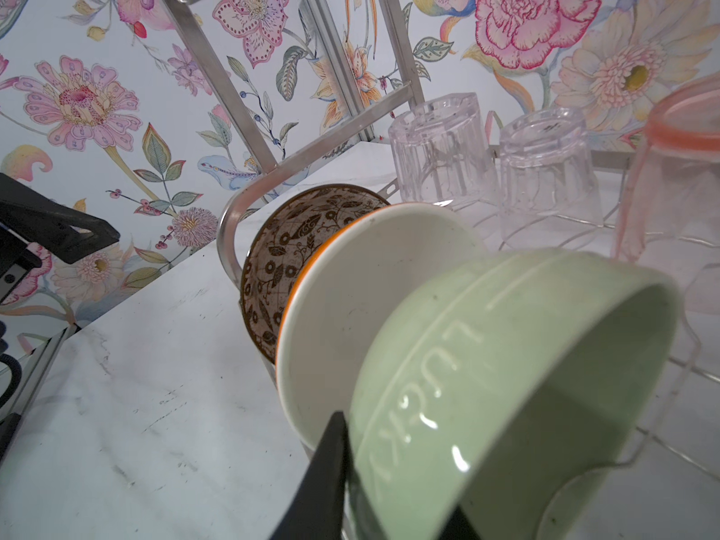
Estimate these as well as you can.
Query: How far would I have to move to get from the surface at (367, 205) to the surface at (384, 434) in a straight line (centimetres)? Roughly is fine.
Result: About 15 centimetres.
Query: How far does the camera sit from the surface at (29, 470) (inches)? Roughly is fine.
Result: About 14 inches.
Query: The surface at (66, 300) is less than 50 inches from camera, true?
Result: Yep.
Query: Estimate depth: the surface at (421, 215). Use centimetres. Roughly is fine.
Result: About 14 centimetres.
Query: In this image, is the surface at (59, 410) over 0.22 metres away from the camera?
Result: Yep.
